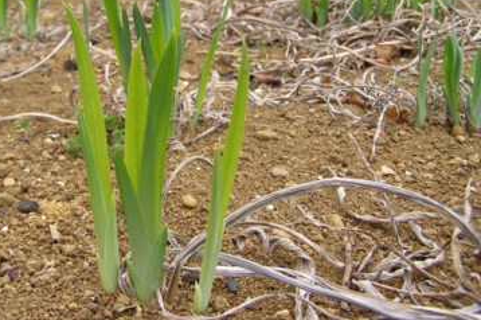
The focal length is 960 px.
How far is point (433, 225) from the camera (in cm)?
76.7
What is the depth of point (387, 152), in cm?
89.4
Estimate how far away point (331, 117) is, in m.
0.989
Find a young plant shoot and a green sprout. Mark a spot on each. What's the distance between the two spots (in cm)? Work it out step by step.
Young plant shoot: at (97, 162), depth ≈ 66.5 cm
Green sprout: at (223, 186), depth ≈ 63.0 cm
Gap in the image plane ≈ 8.6 cm
Depth gap = 66.5 - 63.0 = 3.5 cm
Distance = √(gap in the image plane² + depth gap²) = √(8.6² + 3.5²) = 9.3 cm
